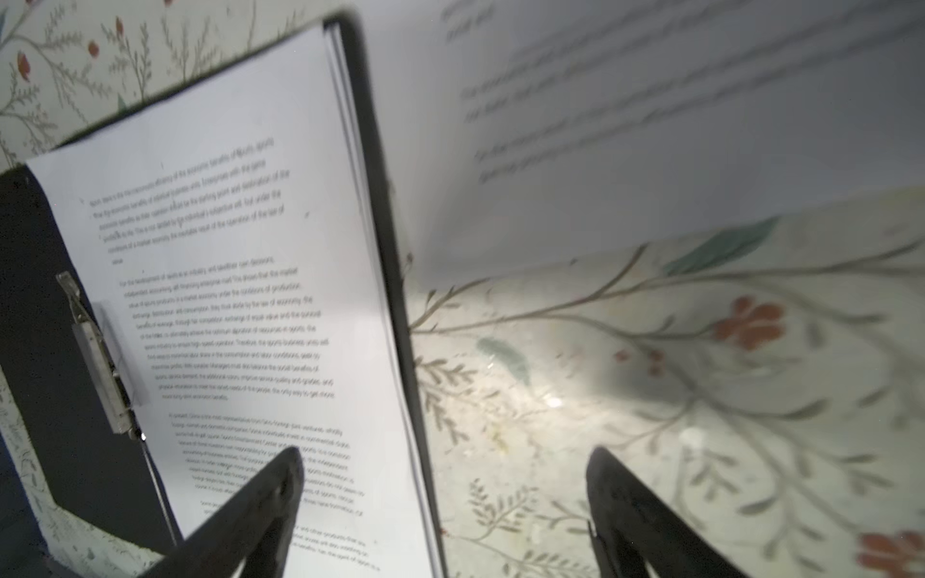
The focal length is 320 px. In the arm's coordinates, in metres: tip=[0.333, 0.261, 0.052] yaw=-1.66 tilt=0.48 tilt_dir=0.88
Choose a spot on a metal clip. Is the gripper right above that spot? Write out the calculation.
Metal clip: pixel (88, 334)
Going straight down, the gripper lands at: (483, 394)
Error right in the image ≈ -0.260 m
Error up in the image ≈ -0.005 m, after correcting for the viewing angle (in raw pixels, the point is above the landing spot)
Image right, in the arm's axes = (cos(yaw), sin(yaw)) = (cos(-1.66), sin(-1.66)) = (-0.089, -0.996)
Image up, in the arm's axes = (-sin(yaw), cos(yaw)) = (0.996, -0.089)
Move = error right × image right + error up × image up = -0.260 × (-0.089, -0.996) + (-0.005) × (0.996, -0.089) = (0.018, 0.259) m
New position = tip + move = (0.333, 0.261) + (0.018, 0.259) = (0.351, 0.520) m
Length of the move = √(0.018² + 0.259²) = 0.260 m
Lined up (within 0.02 m)? 0.260 ≥ 0.02, so no
